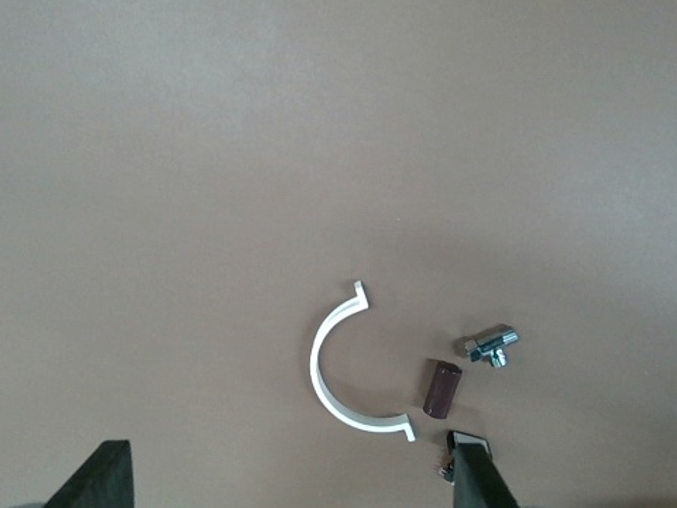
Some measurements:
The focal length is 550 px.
Is the spot at <4, 172> more than 200 centimetres from where the picture was taken? Write 1 for yes and 0 for no.
0
Is the spot at <205, 83> more than 130 centimetres from where the picture was taken? Write 1 for yes and 0 for no.
0
Is the spot at <380, 474> more than 100 centimetres from where the picture was taken? Write 1 for yes and 0 for no.
0
Is the spot at <405, 64> more than 90 centimetres from where the picture was taken? Write 1 for yes and 0 for no.
0
Is the spot at <319, 433> more than 34 centimetres from where the picture was taken? Write 1 for yes and 0 for no.
1
